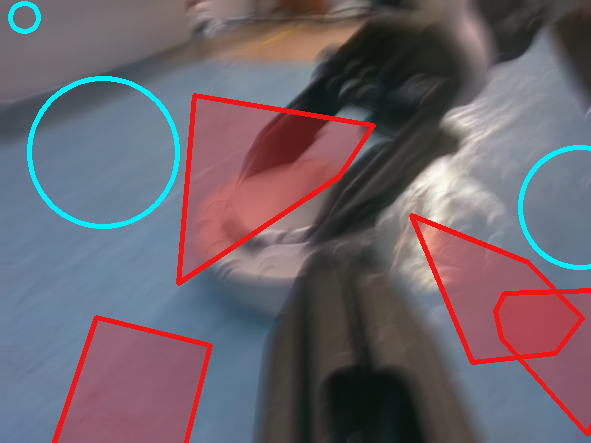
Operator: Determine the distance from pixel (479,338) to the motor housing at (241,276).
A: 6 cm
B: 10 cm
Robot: B
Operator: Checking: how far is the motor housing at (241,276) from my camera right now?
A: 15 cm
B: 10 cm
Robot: A
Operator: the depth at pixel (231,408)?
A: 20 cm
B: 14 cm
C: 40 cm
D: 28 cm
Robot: B
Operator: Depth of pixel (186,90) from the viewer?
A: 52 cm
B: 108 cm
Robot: A
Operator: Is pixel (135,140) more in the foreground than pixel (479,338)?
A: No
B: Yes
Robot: A
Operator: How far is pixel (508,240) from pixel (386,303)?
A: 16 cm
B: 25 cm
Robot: A
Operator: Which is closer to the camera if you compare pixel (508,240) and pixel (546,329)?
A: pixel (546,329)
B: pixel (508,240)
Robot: A
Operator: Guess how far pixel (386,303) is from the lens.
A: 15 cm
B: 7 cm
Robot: B
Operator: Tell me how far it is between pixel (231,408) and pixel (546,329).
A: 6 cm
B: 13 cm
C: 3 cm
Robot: B
